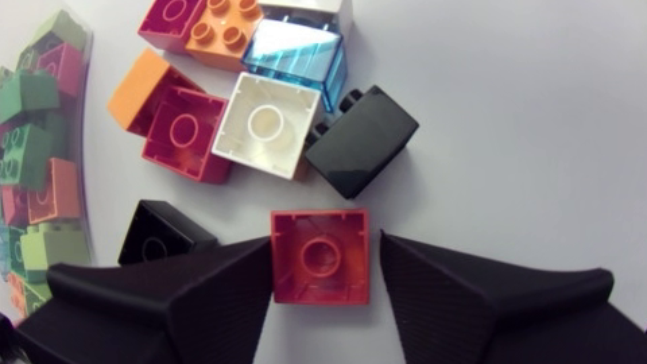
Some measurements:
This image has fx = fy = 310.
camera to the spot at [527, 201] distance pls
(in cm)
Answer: Approximately 11.0 centimetres.
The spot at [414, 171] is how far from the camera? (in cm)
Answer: Approximately 11.7 centimetres.
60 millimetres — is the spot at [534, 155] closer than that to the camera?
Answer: Nope.
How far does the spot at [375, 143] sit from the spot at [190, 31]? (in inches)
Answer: Approximately 3.8 inches.
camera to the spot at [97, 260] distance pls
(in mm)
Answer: Approximately 132 millimetres.
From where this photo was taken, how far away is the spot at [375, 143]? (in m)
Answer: Approximately 0.088 metres.
